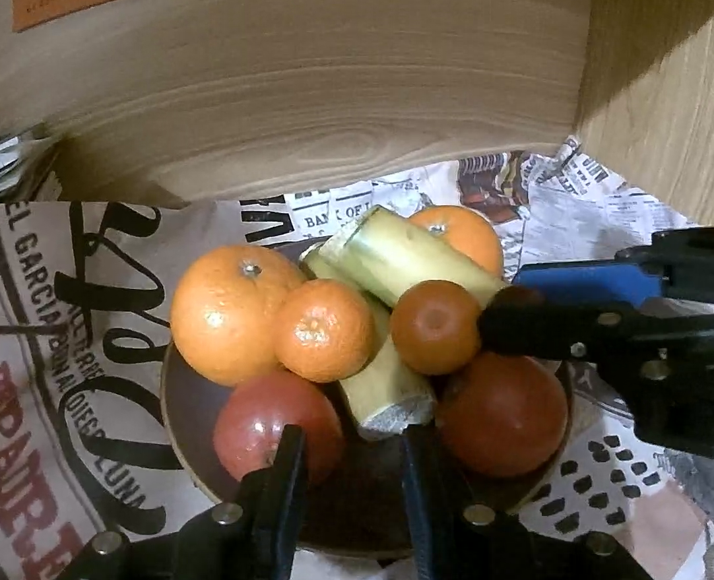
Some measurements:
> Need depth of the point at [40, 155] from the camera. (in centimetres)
About 17.1 centimetres
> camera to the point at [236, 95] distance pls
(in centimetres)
About 26.1 centimetres
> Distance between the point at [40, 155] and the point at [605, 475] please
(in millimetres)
About 338 millimetres
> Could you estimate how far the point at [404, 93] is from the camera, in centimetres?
About 31.4 centimetres
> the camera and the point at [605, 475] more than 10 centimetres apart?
Yes
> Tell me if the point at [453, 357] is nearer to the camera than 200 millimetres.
Yes
